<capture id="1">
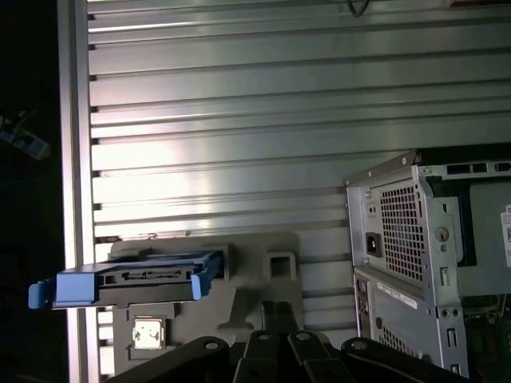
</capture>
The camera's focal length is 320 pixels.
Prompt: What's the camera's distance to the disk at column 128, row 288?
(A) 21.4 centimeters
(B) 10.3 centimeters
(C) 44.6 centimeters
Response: A

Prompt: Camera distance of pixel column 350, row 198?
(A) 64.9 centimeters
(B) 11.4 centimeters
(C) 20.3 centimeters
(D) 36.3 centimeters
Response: D

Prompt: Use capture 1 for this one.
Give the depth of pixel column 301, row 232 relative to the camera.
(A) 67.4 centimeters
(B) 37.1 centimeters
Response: B

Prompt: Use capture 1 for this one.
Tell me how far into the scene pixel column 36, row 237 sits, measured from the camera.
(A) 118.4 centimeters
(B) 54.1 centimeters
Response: A

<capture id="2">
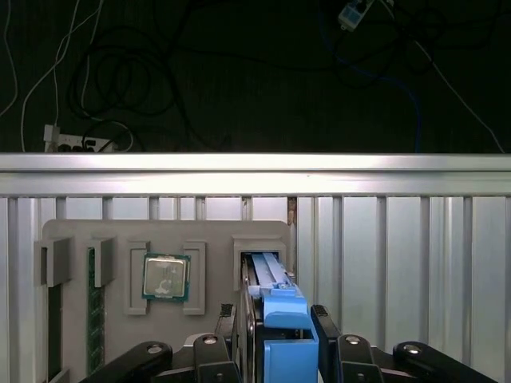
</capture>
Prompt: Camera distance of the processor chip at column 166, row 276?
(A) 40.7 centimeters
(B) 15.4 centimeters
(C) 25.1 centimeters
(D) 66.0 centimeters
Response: C

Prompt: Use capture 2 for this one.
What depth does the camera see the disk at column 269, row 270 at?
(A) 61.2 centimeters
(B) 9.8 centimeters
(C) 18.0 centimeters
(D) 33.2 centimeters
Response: C

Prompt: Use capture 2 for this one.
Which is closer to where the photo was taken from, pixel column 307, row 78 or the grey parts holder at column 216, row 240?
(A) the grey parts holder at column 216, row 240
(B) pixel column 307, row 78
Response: A

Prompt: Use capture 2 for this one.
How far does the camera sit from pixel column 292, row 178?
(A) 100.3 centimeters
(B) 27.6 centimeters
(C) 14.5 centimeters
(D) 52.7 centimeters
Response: B

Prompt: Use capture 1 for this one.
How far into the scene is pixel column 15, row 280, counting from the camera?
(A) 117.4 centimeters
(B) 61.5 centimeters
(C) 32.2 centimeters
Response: A

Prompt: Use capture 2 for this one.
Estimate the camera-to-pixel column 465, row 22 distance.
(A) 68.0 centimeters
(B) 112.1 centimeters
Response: B

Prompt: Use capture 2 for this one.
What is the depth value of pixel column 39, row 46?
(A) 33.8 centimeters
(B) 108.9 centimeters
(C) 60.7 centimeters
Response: B

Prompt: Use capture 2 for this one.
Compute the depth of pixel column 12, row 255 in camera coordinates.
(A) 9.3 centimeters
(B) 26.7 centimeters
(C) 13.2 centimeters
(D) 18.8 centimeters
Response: B

